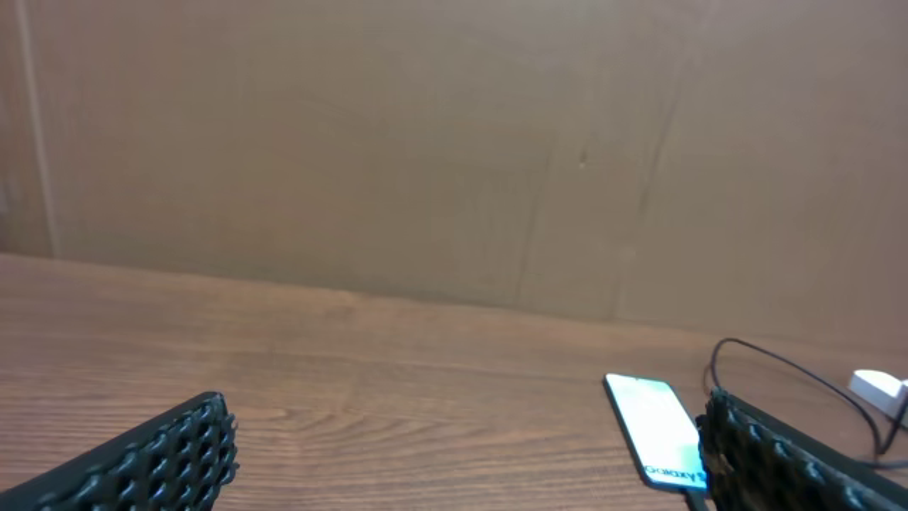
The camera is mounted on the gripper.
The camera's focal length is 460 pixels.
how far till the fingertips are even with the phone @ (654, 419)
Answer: About 0.268 m.
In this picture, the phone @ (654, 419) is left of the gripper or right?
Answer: Right.
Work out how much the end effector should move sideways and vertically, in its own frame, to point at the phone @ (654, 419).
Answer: 0.198 m to the right; 0.274 m down.
